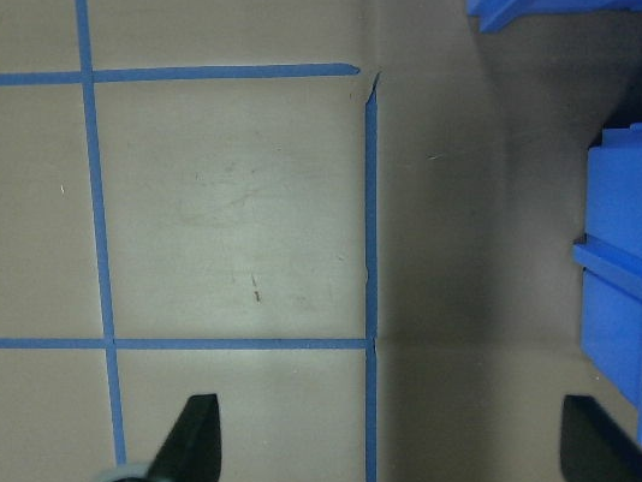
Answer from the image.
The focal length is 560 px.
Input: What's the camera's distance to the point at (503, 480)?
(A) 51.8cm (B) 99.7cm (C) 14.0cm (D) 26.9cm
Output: (A) 51.8cm
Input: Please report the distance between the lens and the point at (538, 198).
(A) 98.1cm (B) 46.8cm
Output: (B) 46.8cm
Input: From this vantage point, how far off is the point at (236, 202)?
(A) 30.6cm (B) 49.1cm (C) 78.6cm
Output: (B) 49.1cm
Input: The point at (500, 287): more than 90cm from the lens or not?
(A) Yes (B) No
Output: (B) No
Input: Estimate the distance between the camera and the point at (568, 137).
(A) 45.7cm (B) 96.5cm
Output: (A) 45.7cm
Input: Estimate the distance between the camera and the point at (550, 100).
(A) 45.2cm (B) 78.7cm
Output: (A) 45.2cm
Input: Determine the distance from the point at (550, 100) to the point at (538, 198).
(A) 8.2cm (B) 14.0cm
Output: (A) 8.2cm
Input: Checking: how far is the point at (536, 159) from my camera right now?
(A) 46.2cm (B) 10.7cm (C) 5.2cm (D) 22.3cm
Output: (A) 46.2cm
